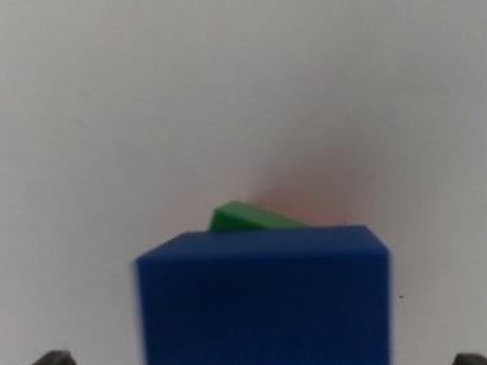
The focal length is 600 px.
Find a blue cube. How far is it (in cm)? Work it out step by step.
Location: (264, 302)
Edges: (146, 351), (389, 351)
Apparent size = 389 - 146 = 243 px
Physical size ≈ 6.1 cm
Depth = focal length · physical size / apparent size = 600 · 6.1 / 243 = 15.1 cm
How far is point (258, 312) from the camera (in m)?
0.140
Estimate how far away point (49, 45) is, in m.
0.255
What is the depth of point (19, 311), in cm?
26.9
